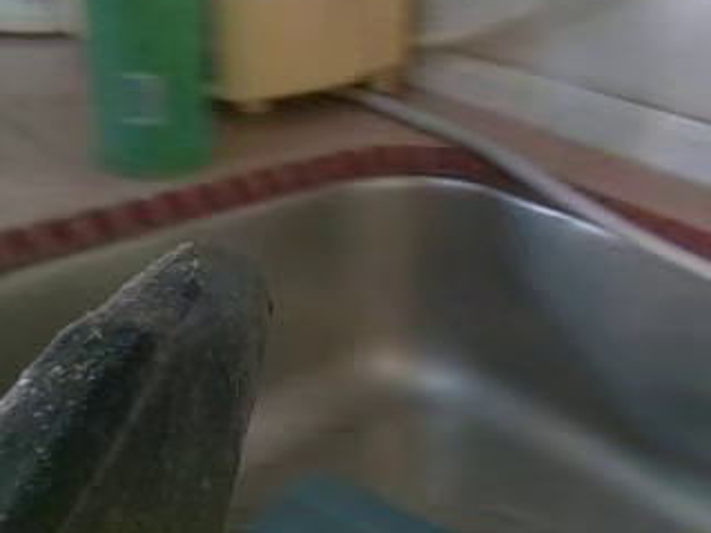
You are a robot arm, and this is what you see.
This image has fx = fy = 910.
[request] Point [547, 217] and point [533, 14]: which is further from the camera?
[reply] point [533, 14]
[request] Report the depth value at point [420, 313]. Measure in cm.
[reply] 55.4
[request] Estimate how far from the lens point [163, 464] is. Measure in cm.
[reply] 7.4
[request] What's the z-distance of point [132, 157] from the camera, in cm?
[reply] 48.7
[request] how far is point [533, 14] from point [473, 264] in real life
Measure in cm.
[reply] 17.3
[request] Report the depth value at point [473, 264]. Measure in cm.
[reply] 53.2
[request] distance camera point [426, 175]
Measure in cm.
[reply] 54.1
